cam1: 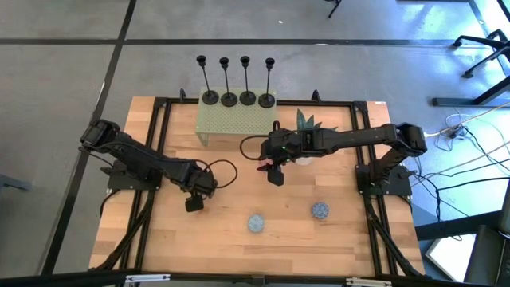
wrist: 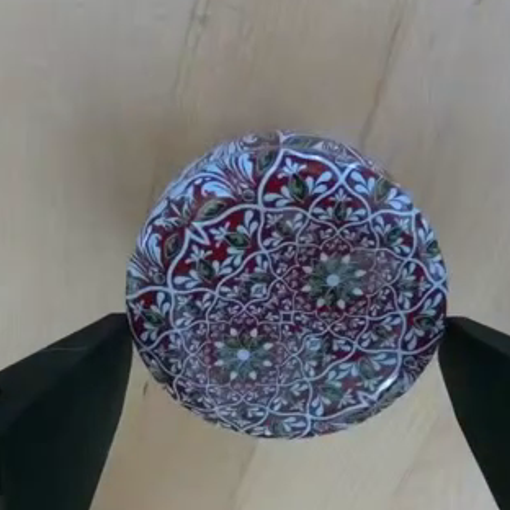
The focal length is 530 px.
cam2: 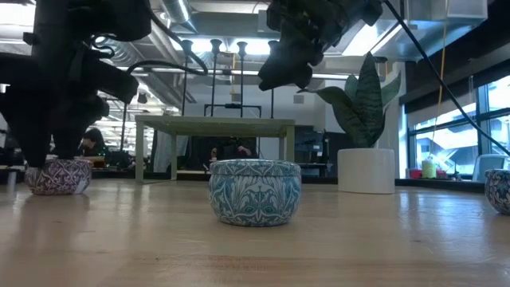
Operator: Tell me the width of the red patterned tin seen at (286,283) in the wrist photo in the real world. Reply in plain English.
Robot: The red patterned tin seen at (286,283) in the wrist photo: about 6 cm.
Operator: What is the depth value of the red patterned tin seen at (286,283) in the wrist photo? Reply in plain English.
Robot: Estimated at 10 cm.
